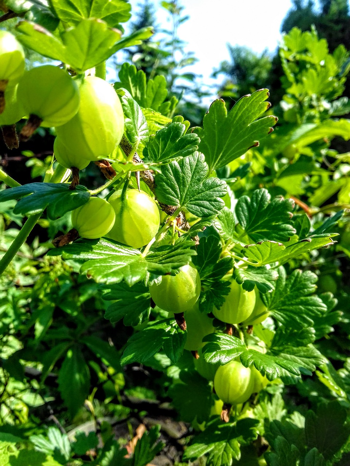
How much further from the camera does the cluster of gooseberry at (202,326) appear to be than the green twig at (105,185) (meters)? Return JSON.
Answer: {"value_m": 0.044}
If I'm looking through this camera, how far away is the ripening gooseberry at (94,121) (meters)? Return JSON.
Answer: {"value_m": 0.116}
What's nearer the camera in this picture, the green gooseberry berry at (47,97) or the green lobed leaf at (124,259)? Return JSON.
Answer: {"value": "green gooseberry berry"}
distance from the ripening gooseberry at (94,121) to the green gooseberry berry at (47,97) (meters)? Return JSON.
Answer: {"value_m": 0.015}
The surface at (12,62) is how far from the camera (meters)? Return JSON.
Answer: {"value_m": 0.104}
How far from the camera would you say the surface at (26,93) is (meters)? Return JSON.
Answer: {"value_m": 0.108}
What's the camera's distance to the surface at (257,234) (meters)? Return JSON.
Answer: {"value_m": 0.185}
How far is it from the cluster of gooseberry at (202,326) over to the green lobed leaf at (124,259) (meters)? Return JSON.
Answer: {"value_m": 0.064}
